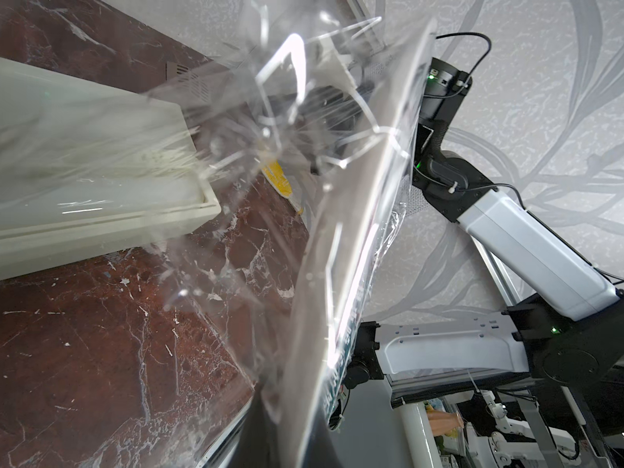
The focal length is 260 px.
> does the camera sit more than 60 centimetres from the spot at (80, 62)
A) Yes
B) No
B)
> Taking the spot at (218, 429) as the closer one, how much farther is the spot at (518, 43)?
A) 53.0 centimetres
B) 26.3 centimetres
B)
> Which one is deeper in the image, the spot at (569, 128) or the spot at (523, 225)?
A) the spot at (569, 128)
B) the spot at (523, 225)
A)
